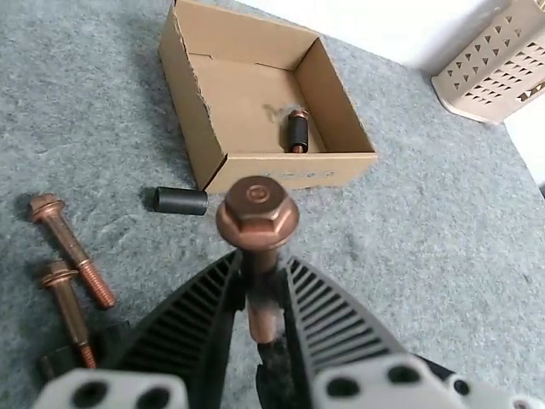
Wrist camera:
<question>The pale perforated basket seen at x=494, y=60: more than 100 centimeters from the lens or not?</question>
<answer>No.</answer>
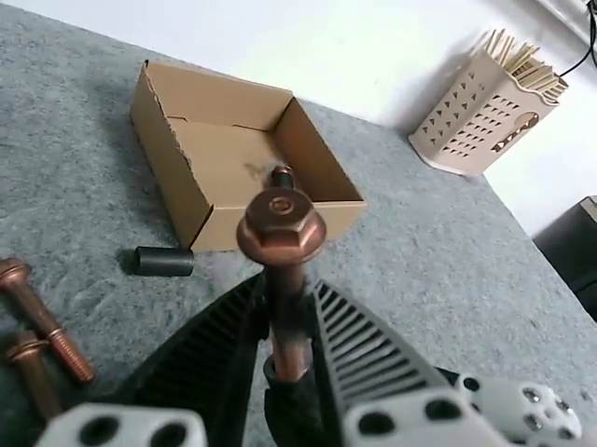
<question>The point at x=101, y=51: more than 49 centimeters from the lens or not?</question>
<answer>No.</answer>
